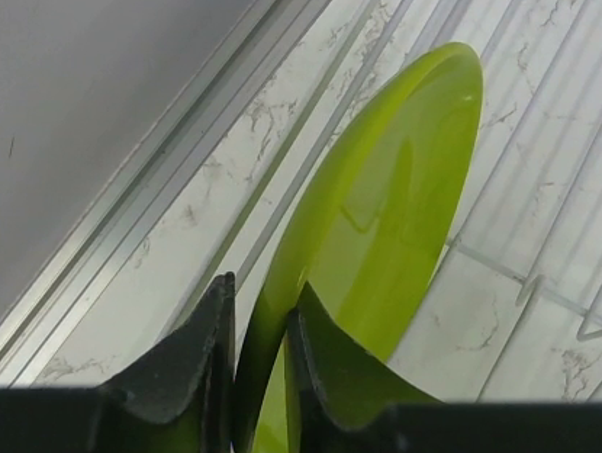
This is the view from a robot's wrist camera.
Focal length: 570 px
> Determine whether point (389,18) is positioned farther from the camera than point (35,131). Reply YES or NO.
YES
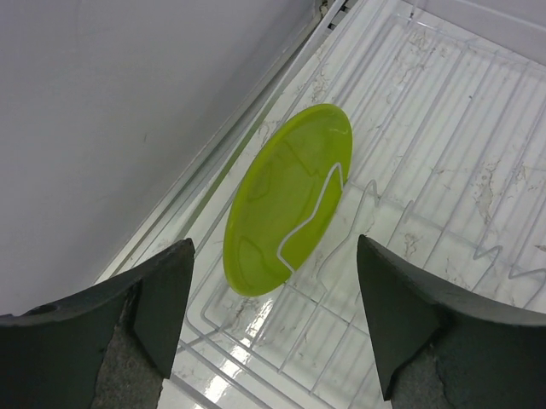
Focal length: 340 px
> Determine whether point (372,112) is positioned farther from the camera than point (78,148). Reply YES or NO.
YES
